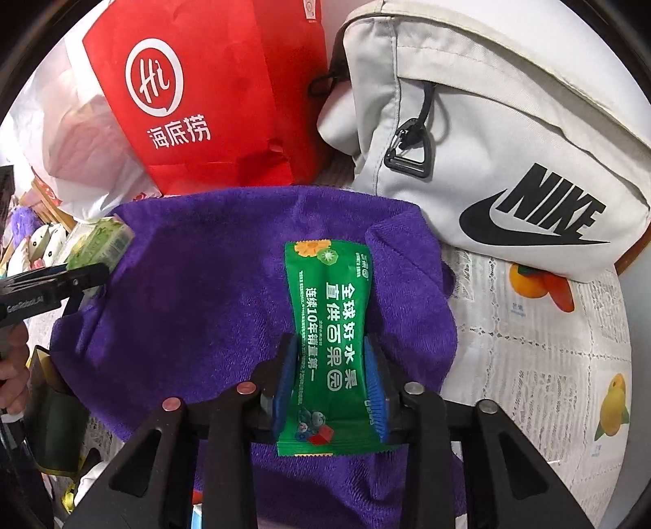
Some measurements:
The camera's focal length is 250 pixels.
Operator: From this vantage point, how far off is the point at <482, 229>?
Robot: 15.3cm
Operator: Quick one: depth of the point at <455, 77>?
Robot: 9.6cm
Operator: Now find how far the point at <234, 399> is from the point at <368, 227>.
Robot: 13.3cm
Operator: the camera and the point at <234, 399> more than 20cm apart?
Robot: no
